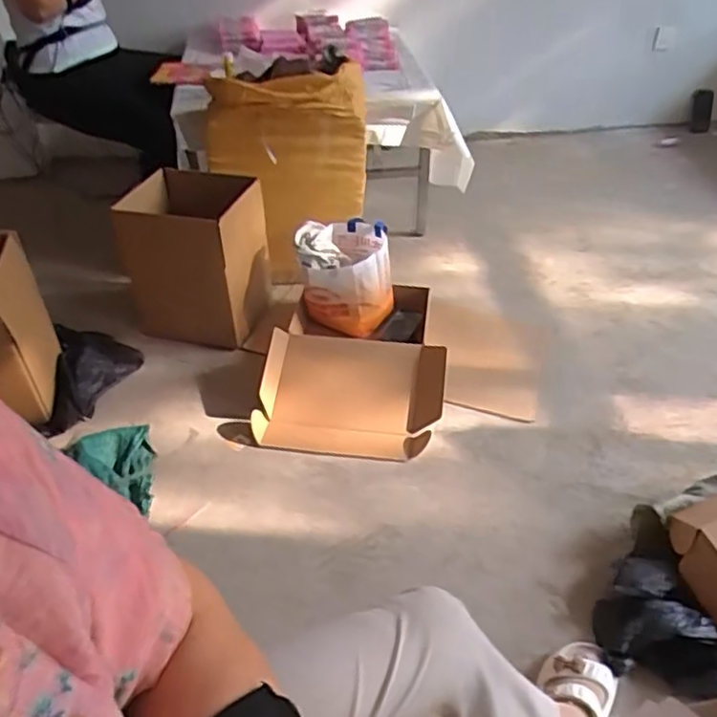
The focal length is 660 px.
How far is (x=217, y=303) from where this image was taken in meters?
1.809

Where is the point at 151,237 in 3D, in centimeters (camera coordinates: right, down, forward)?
(-55.6, -32.5, 177.5)

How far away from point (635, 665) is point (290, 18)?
231.4 centimetres

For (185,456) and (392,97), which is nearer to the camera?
(185,456)

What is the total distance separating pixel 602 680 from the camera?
110.8 centimetres

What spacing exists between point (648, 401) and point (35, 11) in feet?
6.456

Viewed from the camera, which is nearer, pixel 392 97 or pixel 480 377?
pixel 480 377

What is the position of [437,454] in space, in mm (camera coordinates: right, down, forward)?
(186, 226, 1556)

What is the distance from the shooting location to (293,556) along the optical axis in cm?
133.8

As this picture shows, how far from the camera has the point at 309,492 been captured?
4.893 feet

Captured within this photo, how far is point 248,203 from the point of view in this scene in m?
1.831

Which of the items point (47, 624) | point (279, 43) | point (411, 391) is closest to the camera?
point (47, 624)

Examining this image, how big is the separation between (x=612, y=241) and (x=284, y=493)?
1506 mm

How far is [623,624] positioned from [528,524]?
0.304 metres

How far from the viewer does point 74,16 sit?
1.899 meters

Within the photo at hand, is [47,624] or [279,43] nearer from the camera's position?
[47,624]

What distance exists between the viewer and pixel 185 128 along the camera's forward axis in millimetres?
1925

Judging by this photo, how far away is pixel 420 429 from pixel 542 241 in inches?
43.29

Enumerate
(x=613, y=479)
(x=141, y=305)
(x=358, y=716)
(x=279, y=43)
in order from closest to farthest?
(x=358, y=716), (x=613, y=479), (x=141, y=305), (x=279, y=43)

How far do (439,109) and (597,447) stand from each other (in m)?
1.083

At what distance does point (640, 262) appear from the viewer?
219.5 cm

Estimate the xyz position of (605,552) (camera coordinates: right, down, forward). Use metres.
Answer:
(0.512, 0.401, 1.371)

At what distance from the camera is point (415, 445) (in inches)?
61.84
